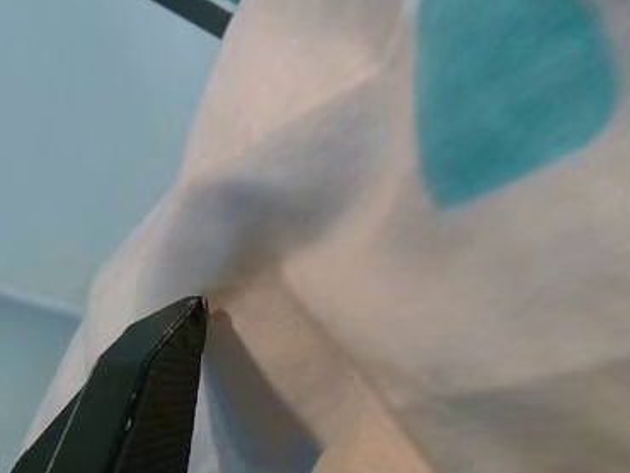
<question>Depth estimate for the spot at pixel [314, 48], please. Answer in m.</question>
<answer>0.108</answer>
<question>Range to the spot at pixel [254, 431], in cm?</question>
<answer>11.3</answer>
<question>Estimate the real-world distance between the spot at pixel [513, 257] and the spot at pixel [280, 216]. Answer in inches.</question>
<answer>1.7</answer>
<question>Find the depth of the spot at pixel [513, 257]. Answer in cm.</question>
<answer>7.0</answer>
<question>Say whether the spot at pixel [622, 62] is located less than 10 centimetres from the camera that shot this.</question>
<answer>Yes</answer>
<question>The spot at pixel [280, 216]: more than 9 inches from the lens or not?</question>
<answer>No</answer>
